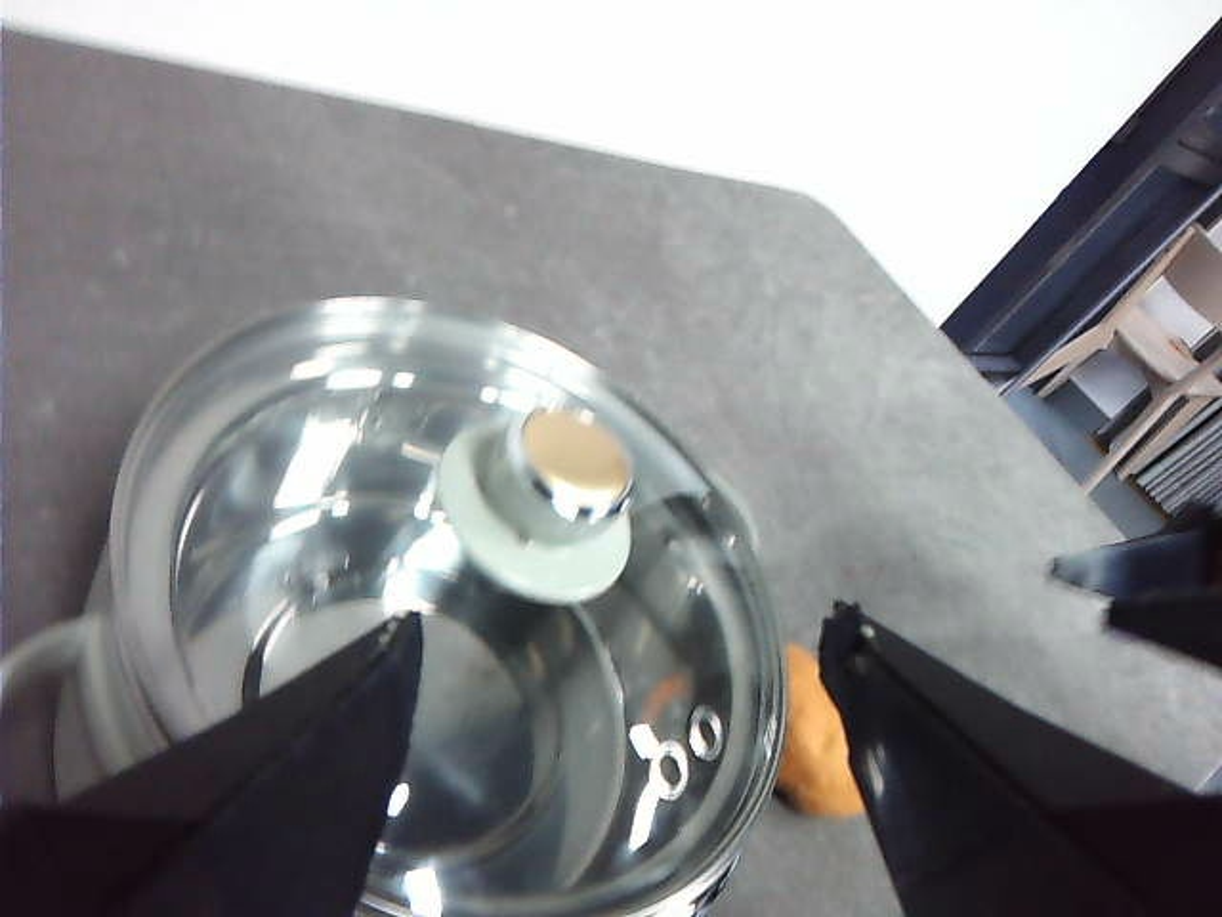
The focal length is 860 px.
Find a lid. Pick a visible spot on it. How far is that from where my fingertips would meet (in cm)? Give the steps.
Where the fingertips would meet: pixel (624, 634), depth ≈ 13.3 cm
Lid: pixel (367, 459), depth ≈ 36.3 cm
Forward = object depth - fingertip depth = 36.3 - 13.3 = 23.0 cm
Right of the fingertips ≈ -10.8 cm
Down from the fingertips ≈ -2.7 cm
Straight-line distance = √(forward² + right² + down²) = √(23.0² + (-10.8)² + (-2.7)²) = 25.6 cm
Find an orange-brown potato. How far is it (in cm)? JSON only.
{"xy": [816, 784], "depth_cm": 45.9}
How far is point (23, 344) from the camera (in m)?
0.43
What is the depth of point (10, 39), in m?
0.57
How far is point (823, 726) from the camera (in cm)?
46.8
